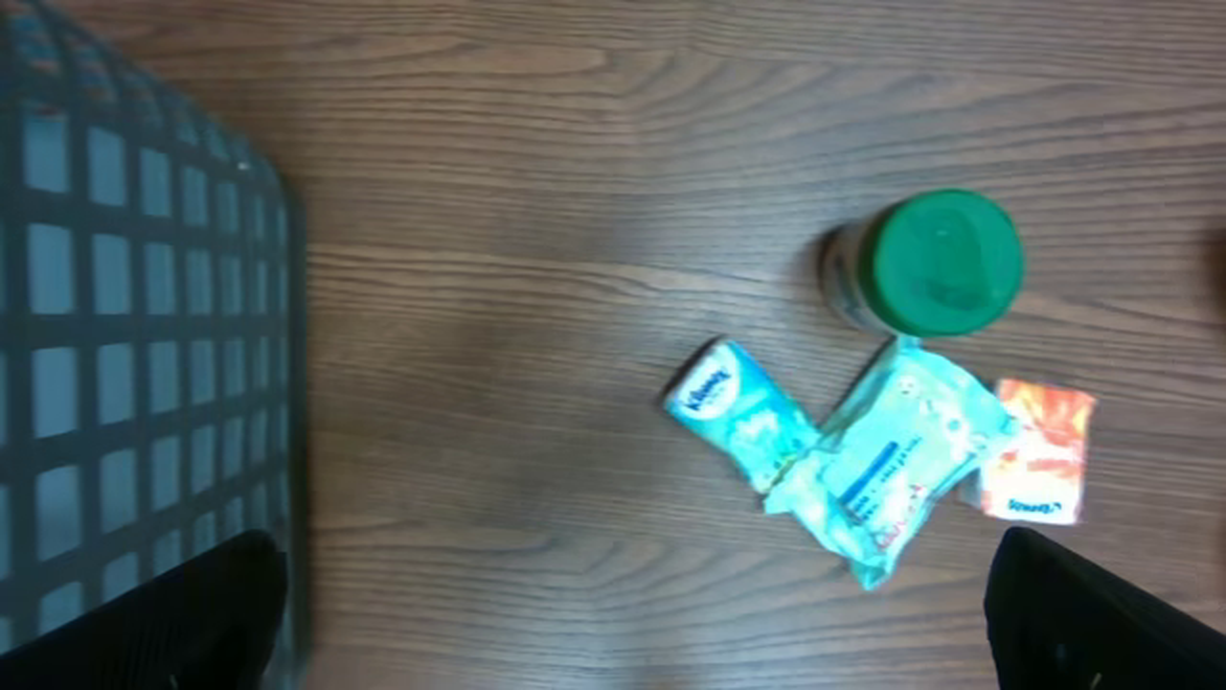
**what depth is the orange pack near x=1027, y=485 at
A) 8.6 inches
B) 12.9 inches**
B)

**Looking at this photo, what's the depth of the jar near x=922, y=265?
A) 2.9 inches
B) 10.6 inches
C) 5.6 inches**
B)

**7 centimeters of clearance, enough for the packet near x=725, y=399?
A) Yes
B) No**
A)

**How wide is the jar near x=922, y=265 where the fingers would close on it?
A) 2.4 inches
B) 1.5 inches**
A)

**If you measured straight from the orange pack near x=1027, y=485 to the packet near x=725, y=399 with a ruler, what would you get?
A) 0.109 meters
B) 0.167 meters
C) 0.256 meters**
B)

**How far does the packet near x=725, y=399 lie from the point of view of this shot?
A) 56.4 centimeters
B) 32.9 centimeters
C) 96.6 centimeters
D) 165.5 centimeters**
B)

